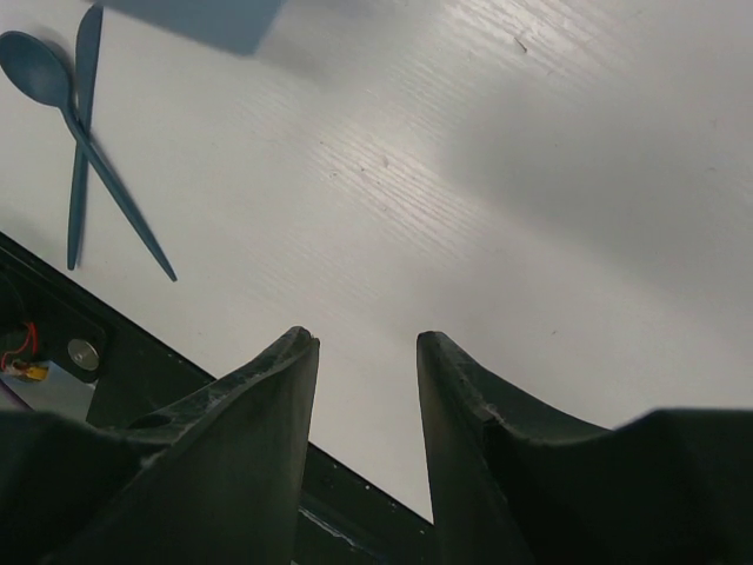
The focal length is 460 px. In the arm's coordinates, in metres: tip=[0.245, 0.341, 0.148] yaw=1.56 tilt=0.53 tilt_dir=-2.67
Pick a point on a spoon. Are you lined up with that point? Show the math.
Spoon: at (30, 64)
Spot straight below the gripper: (429, 225)
Gap right in the picture ≈ -0.257 m
Gap up in the picture ≈ 0.085 m
Picture right, in the arm's axes = (cos(yaw), sin(yaw)) = (cos(1.56), sin(1.56)) = (0.011, 1.000)
Picture up, in the arm's axes = (-sin(yaw), cos(yaw)) = (-1.000, 0.011)
Move = gap right * picture right + gap up * picture up = -0.257 * (0.011, 1.000) + 0.085 * (-1.000, 0.011) = (-0.088, -0.256) m
New position = tip + move = (0.245, 0.341) + (-0.088, -0.256) = (0.157, 0.085) m
Length of the move = sqrt((-0.088)^2 + (-0.256)^2) = 0.271 m
Lined up (within 0.02 m)? 0.271 >= 0.02, so no
